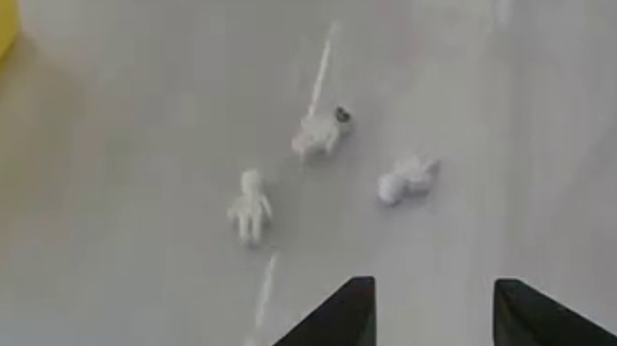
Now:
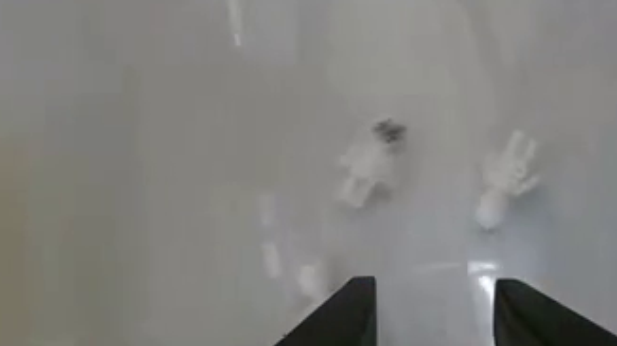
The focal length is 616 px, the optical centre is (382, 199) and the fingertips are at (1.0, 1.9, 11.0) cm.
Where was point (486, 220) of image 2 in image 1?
[384, 192]
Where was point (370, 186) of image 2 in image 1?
[314, 141]
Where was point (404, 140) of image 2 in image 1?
[350, 124]
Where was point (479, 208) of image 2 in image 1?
[382, 183]
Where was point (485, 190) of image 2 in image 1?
[389, 172]
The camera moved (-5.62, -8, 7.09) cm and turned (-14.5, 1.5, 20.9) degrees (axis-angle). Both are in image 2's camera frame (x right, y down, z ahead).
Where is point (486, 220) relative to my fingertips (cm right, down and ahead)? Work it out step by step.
Same point in image 1: (384, 192)
Lens distortion: small
With the camera's turn undone = (384, 192) rotated by (14.5, -1.5, -20.9) degrees = (336, 38)
Parallax in y = 38 - 220 = -182 px
Pixels from centre = 38 - 199 = -161 px
Depth = (focal length * move down - pixels from centre * move ahead) / parallax = (616 * (-8) - (-161) * 7.09) / (-182) = (-4928 - (-1141.49)) / (-182) = -3786.51 / (-182) = 20.8 cm
Right of the camera = (x - centre x) * depth / focal length = (486 - 382) * 20.8 / 616 = 3.5 cm
Down from the camera = (y - centre y) * depth / focal length = (220 - 199) * 20.8 / 616 = 0.7 cm
From the fingertips = (right, down, depth) - fingertips = (3.5, 0.7, 20.8) - (1.0, 1.9, 11.0) = (2.5, -1.2, 9.8) cm
Between the fingers? no
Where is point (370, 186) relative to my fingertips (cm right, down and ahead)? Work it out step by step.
Same point in image 1: (314, 141)
Lens distortion: small
With the camera's turn undone = (314, 141) rotated by (14.5, -1.5, -20.9) degrees = (247, 13)
Parallax in y = 13 - 186 = -173 px
Pixels from centre = 13 - 199 = -186 px
Depth = (focal length * move down - pixels from centre * move ahead) / parallax = (616 * (-8) - (-186) * 7.09) / (-173) = (-4928 - (-1318.74)) / (-173) = -3609.26 / (-173) = 20.9 cm
Right of the camera = (x - centre x) * depth / focal length = (370 - 382) * 20.9 / 616 = -0.4 cm
Down from the camera = (y - centre y) * depth / focal length = (186 - 199) * 20.9 / 616 = -0.4 cm
From the fingertips = (right, down, depth) - fingertips = (-0.4, -0.4, 20.9) - (1.0, 1.9, 11.0) = (-1.4, -2.3, 9.9) cm
Between the fingers? no
